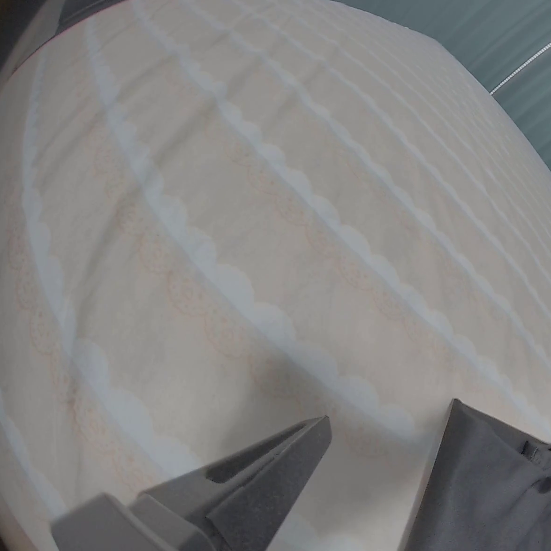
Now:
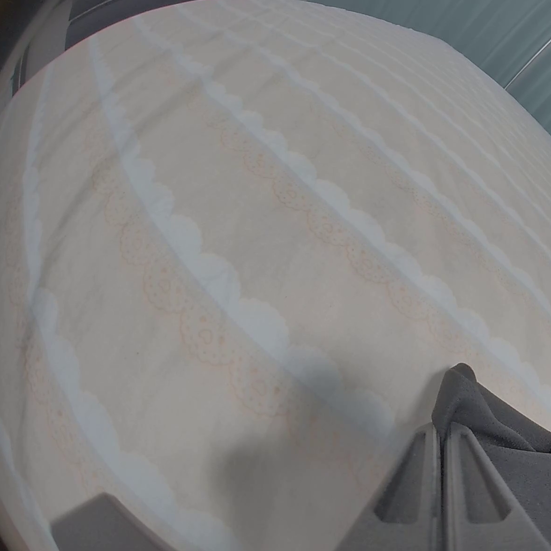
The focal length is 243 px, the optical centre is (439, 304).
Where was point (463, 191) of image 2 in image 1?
[456, 225]
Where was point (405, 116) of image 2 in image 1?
[407, 146]
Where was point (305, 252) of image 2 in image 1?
[341, 298]
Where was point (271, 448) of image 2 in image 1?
[333, 453]
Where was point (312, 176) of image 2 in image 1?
[337, 222]
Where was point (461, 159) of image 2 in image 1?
[455, 190]
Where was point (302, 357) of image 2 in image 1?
[349, 384]
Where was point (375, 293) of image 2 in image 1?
[395, 328]
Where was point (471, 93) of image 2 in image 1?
[463, 106]
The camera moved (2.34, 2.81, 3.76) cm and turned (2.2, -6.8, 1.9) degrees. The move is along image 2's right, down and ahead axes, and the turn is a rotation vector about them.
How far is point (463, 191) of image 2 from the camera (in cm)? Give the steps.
Same point in image 1: (456, 225)
Lens distortion: too large to triangulate
Depth by eye ≈ 20.6 cm
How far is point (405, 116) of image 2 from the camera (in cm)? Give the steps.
Same point in image 1: (407, 146)
Lens distortion: too large to triangulate
Depth by eye ≈ 20.8 cm
